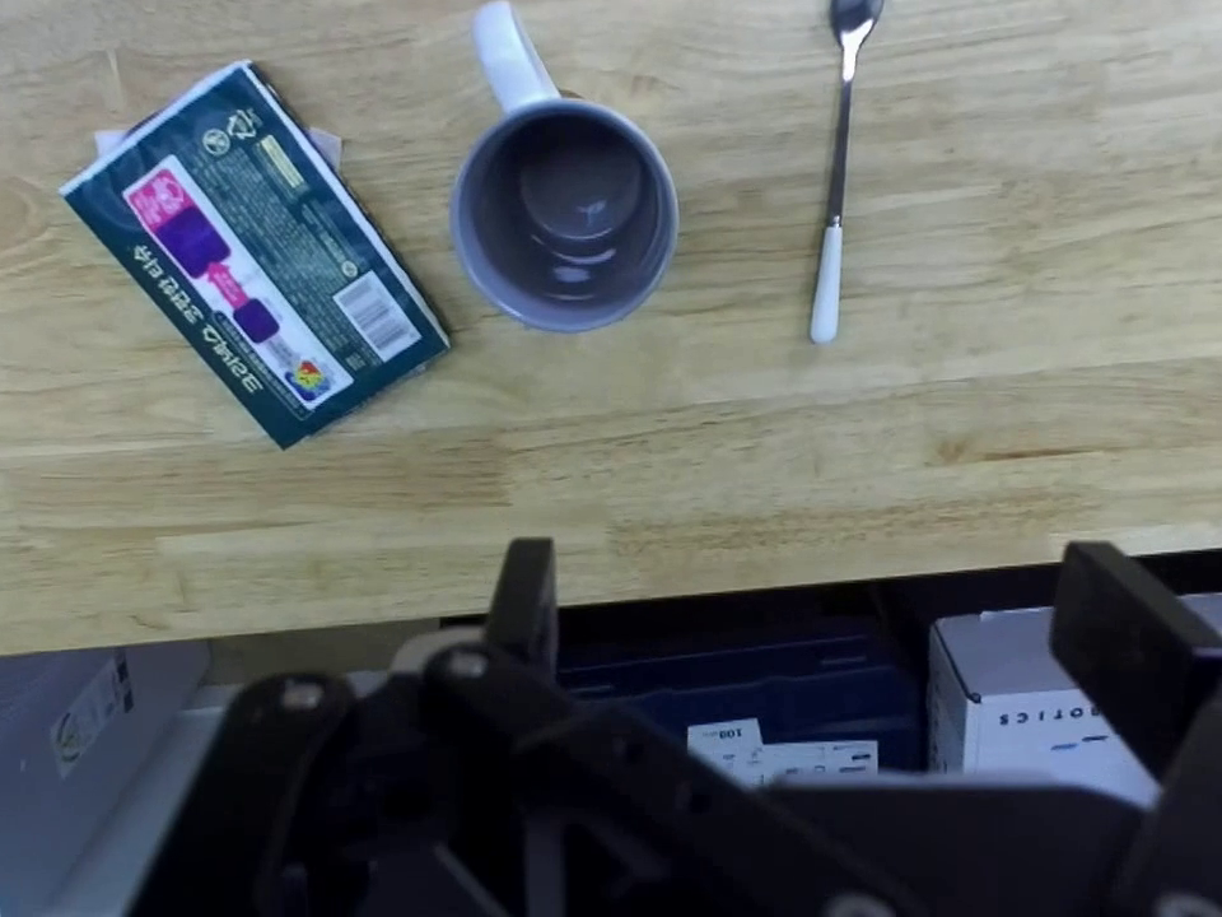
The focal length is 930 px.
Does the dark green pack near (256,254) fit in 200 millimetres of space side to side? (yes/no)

Yes.

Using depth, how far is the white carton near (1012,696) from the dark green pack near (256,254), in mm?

About 645 millimetres.

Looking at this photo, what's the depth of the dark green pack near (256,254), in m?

About 0.443 metres.

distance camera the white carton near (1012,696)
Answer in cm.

About 75.7 centimetres.

